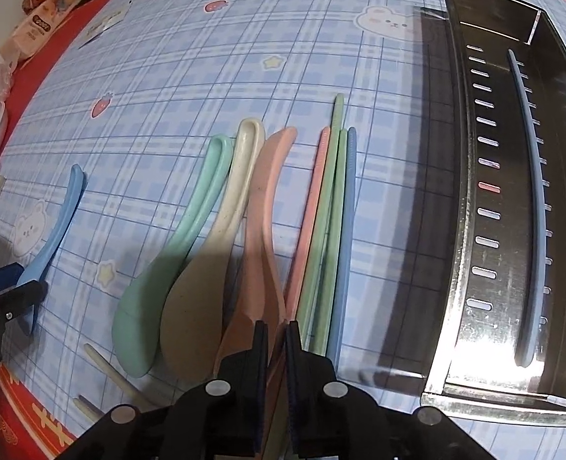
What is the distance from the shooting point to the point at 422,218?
0.473ft

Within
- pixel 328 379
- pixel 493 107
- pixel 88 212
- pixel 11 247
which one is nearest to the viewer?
pixel 328 379

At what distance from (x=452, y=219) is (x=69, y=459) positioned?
177 mm

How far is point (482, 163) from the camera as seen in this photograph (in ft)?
0.471

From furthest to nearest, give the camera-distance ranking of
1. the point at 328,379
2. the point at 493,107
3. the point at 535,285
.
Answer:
the point at 493,107 → the point at 535,285 → the point at 328,379

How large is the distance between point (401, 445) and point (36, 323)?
263mm

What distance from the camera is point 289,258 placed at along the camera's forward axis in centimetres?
15.3

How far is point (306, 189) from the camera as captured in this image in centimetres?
16.3

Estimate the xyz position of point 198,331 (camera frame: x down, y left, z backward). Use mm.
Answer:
(50, 42, -143)

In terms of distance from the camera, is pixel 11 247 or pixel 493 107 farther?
pixel 11 247

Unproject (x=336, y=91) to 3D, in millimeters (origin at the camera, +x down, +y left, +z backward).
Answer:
(-90, -35, -182)

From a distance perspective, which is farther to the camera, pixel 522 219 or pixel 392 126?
pixel 392 126

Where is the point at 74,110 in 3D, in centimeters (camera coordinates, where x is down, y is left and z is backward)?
(-13.5, 22.5, -26.0)

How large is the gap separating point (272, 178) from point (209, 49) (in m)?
0.158

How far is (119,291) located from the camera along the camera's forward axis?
170 mm

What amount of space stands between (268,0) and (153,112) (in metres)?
0.163

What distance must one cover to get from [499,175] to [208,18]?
0.958 ft

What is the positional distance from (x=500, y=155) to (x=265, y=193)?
14.0cm

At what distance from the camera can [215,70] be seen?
0.710 feet

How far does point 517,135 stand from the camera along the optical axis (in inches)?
5.67

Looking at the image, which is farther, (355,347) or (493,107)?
(493,107)

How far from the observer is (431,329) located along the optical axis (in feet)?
0.412

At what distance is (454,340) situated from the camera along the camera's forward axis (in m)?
0.088
